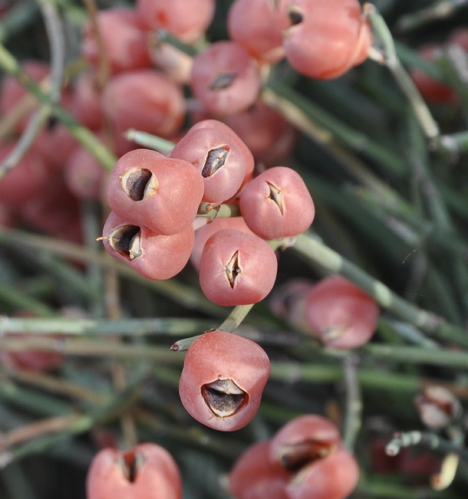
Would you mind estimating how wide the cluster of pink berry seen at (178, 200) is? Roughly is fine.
About 2 centimetres across.
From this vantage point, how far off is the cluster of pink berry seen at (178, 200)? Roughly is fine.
Its depth is about 8 centimetres.
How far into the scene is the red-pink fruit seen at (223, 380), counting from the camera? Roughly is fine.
Estimated at 8 centimetres.
